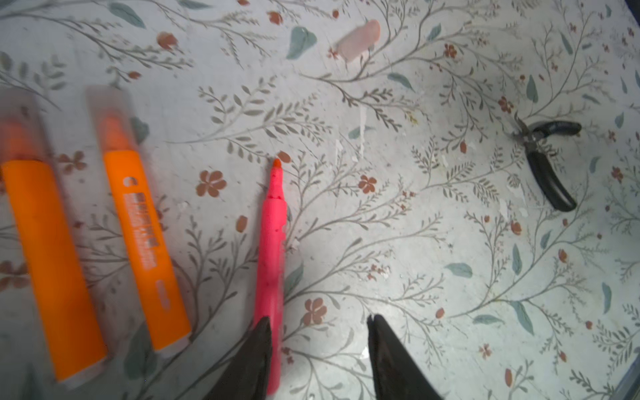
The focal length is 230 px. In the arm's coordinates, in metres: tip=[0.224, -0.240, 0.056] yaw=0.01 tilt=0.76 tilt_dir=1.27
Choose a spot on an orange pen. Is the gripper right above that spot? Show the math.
Orange pen: pixel (158, 290)
Going straight down, the gripper lands at: (300, 307)
Offset right in the image ~ -0.072 m
Offset up in the image ~ 0.013 m
Image right, in the arm's axes = (cos(yaw), sin(yaw)) = (cos(0.01), sin(0.01)) = (1.000, 0.010)
Image up, in the arm's axes = (-sin(yaw), cos(yaw)) = (-0.010, 1.000)
Move = offset right * image right + offset up * image up = -0.072 * (1.000, 0.010) + 0.013 * (-0.010, 1.000) = (-0.072, 0.012) m
Target = tip + move = (0.224, -0.240) + (-0.072, 0.012) = (0.152, -0.228) m
Distance to move = sqrt((-0.072)**2 + 0.012**2) = 0.073 m
Lined up (within 0.02 m)? 0.073 >= 0.02, so no
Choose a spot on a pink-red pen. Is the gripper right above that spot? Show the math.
Pink-red pen: pixel (270, 302)
Going straight down, the gripper lands at: (300, 307)
Offset right in the image ~ -0.019 m
Offset up in the image ~ 0.005 m
Image right, in the arm's axes = (cos(yaw), sin(yaw)) = (cos(0.01), sin(0.01)) = (1.000, 0.010)
Image up, in the arm's axes = (-sin(yaw), cos(yaw)) = (-0.010, 1.000)
Move = offset right * image right + offset up * image up = -0.019 * (1.000, 0.010) + 0.005 * (-0.010, 1.000) = (-0.019, 0.005) m
Target = tip + move = (0.224, -0.240) + (-0.019, 0.005) = (0.205, -0.235) m
Distance to move = sqrt((-0.019)**2 + 0.005**2) = 0.01965 m
Lined up (within 0.02 m)? 0.01965 < 0.02, so yes
